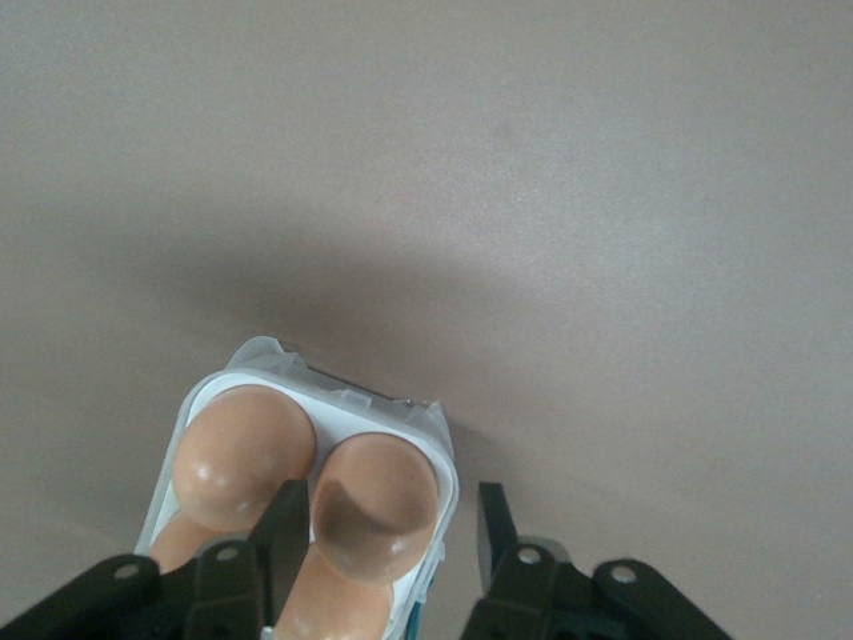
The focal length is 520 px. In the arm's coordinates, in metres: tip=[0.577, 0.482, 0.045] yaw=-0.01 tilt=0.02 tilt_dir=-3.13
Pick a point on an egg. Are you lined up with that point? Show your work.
Egg: pixel (375, 495)
Going straight down, the gripper lands at: (395, 509)
Gap right in the picture ≈ -0.006 m
Gap up in the picture ≈ 0.008 m
Picture right, in the arm's axes = (cos(yaw), sin(yaw)) = (cos(-0.01), sin(-0.01)) = (1.000, -0.010)
Picture up, in the arm's axes = (-sin(yaw), cos(yaw)) = (0.010, 1.000)
Move = gap right × picture right + gap up × picture up = -0.006 × (1.000, -0.010) + 0.008 × (0.010, 1.000) = (-0.006, 0.008) m
New position = tip + move = (0.577, 0.482) + (-0.006, 0.008) = (0.571, 0.490) m
Distance to move = √((-0.006)² + 0.008²) = 0.010 m
Lined up (within 0.02 m)? 0.010 < 0.02, so yes
